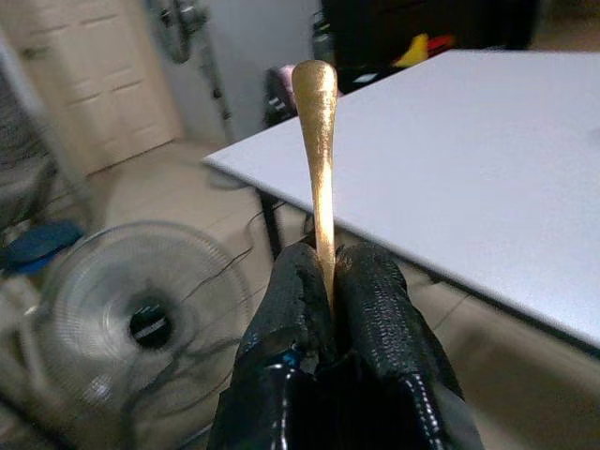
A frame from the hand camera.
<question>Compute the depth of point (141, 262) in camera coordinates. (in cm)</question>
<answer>80.8 cm</answer>
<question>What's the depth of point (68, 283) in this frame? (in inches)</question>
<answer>29.9 in</answer>
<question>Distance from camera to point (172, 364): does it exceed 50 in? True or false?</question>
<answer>False</answer>
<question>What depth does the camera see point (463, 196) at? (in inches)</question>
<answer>15.1 in</answer>
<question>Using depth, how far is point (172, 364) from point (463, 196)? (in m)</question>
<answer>0.706 m</answer>
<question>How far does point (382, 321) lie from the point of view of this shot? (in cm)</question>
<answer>6.4 cm</answer>
